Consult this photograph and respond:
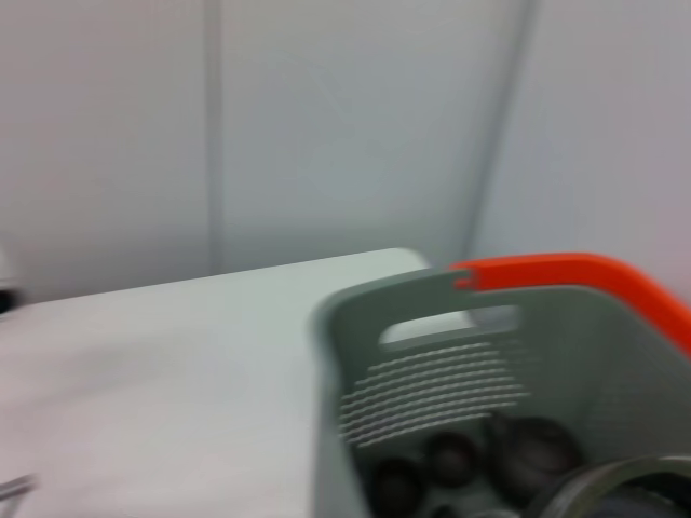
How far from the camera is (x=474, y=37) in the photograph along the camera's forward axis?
2.365 feet

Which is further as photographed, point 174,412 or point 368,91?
point 368,91

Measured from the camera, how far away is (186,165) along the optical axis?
2.269 feet

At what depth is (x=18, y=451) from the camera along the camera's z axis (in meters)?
0.533

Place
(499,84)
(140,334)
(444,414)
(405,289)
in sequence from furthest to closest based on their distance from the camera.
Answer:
(499,84) → (140,334) → (444,414) → (405,289)

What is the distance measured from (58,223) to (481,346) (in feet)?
1.481

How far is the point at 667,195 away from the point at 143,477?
1.586ft

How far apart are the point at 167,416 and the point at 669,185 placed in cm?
46.7

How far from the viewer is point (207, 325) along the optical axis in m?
0.673

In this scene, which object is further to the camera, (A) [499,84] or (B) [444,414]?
(A) [499,84]

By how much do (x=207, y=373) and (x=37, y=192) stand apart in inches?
9.95

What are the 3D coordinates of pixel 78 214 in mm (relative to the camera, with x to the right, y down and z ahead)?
(-285, -51, 687)

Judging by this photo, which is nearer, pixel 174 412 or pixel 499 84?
pixel 174 412

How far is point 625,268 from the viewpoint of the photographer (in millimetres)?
492

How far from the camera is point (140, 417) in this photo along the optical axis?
57.1 cm

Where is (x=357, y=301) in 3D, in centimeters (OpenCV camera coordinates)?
(0.4, 2.6, 44.4)

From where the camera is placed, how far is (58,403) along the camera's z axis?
1.891 feet

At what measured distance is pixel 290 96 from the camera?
2.245 feet

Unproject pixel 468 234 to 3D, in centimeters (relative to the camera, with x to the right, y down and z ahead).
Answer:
(15.8, -3.8, 89.1)

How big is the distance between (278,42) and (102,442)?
403mm

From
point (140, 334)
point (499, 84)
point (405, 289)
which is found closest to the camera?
point (405, 289)

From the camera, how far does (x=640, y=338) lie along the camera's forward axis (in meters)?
0.481

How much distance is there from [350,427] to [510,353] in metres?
0.144
